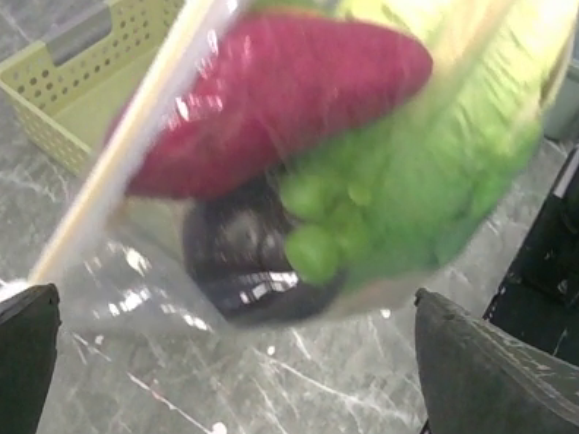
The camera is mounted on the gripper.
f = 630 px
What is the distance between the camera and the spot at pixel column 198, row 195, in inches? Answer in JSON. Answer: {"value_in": 8.1}
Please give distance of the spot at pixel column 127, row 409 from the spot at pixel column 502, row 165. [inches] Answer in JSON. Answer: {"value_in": 14.4}
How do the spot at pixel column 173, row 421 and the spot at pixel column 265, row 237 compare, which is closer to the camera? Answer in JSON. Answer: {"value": "spot at pixel column 265, row 237"}
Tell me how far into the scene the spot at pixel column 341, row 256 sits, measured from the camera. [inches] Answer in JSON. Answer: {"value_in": 8.7}
